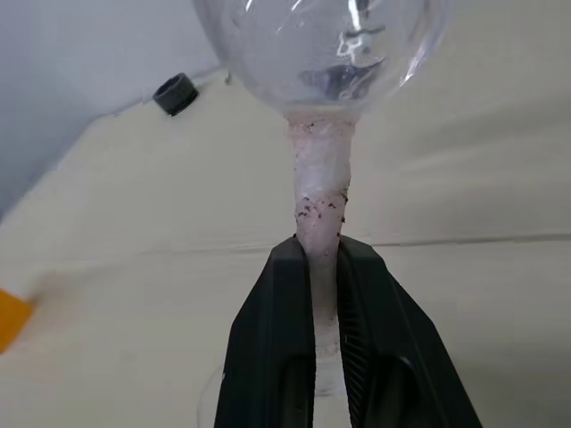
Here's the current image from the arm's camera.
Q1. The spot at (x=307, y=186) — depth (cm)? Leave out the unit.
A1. 8.0

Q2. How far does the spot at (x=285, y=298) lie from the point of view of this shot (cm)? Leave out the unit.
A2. 6.8

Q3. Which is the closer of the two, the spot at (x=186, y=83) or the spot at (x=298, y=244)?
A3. spot at (x=298, y=244)

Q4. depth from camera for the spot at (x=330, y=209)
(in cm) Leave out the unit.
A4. 8.0

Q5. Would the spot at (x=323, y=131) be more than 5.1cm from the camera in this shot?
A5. Yes

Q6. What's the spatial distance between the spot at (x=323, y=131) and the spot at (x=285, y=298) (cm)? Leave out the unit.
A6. 3.7

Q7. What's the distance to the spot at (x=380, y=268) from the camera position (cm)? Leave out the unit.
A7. 7.7

